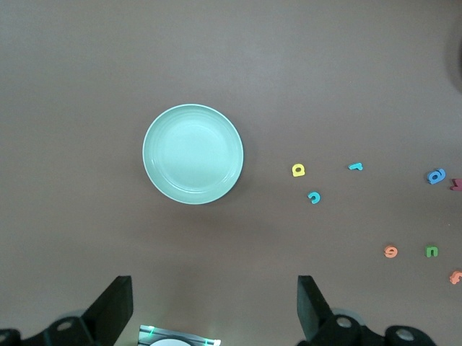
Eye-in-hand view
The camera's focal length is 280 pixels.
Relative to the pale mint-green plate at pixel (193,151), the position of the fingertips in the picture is lower.
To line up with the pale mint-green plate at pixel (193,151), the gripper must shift left.
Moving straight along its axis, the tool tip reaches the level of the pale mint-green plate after 409mm.
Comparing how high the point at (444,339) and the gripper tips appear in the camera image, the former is lower.
